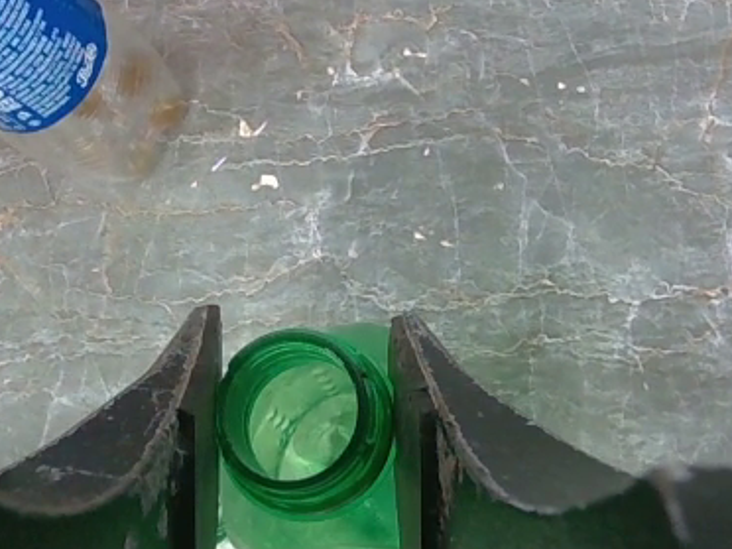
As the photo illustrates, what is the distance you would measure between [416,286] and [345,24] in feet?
0.369

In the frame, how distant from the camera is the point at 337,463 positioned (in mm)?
126

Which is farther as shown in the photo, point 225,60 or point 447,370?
point 225,60

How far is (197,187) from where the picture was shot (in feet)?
1.015

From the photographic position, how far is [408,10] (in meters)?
0.307

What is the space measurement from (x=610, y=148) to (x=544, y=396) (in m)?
0.092

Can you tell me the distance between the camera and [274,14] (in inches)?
12.52

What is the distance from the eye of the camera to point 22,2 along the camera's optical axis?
20.9 cm

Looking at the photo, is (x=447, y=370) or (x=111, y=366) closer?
(x=447, y=370)

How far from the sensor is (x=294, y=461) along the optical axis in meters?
0.132

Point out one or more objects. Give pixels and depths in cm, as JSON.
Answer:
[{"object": "green bottle", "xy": [309, 453], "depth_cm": 13.1}]

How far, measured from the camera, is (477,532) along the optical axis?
0.238ft

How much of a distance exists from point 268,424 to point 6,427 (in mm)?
217

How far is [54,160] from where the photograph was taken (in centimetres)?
30.8

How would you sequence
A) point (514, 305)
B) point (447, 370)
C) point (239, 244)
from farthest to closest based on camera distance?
point (239, 244) → point (514, 305) → point (447, 370)

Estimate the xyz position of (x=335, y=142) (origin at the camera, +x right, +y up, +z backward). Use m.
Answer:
(-0.012, 0.052, -0.302)

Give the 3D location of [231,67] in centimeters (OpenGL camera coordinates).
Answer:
(-5.7, 8.7, -31.7)

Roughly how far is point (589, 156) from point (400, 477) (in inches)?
7.20
